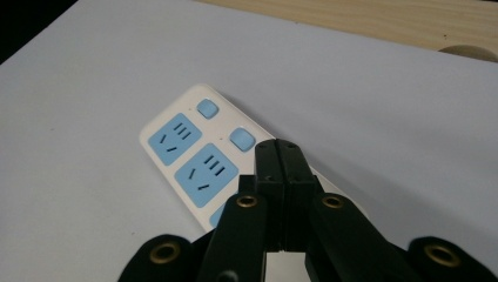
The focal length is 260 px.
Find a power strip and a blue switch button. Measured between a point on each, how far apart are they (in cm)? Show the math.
Power strip: at (200, 139), depth ≈ 18.0 cm
Blue switch button: at (242, 138), depth ≈ 17.0 cm
Gap across the image ≈ 3.0 cm
Depth gap = 18.0 - 17.0 = 1.0 cm
Total distance = √(gap across the image² + depth gap²) = √(3.0² + 1.0²) = 3.2 cm
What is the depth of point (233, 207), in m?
0.068
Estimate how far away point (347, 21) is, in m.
0.274
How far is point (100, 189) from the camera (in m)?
0.220
